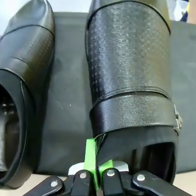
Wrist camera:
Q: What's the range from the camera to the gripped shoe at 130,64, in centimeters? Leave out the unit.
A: 11.7
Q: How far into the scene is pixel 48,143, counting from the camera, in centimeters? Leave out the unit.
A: 25.1
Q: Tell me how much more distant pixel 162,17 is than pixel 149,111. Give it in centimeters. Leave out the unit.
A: 2.7
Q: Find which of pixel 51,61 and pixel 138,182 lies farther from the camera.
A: pixel 51,61
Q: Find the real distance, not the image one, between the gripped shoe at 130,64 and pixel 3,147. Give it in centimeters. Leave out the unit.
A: 18.6
